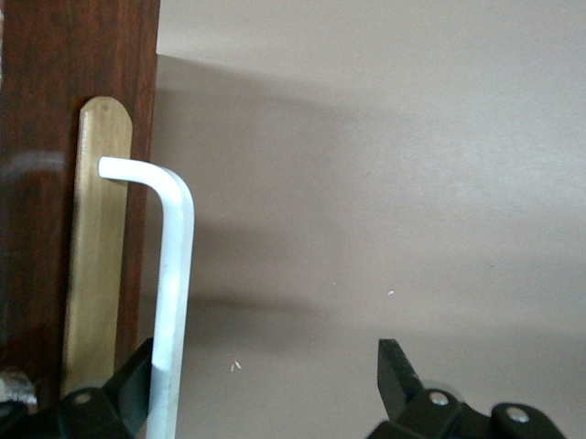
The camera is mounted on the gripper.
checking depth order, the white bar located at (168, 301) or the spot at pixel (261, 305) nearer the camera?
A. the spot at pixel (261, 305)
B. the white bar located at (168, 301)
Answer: B
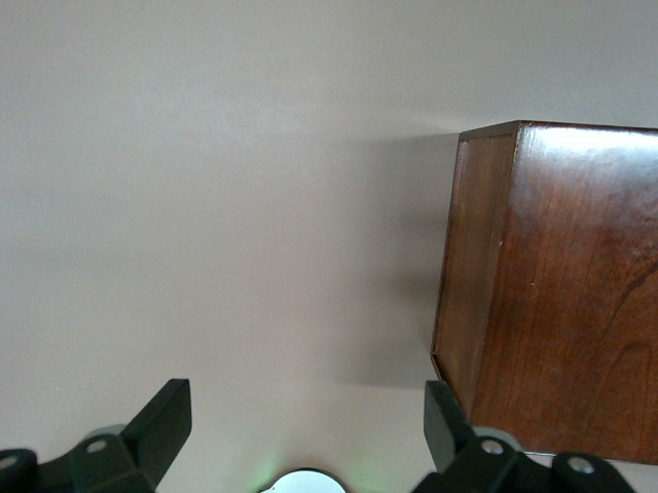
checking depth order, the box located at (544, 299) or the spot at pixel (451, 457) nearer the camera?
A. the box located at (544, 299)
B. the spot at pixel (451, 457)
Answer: B
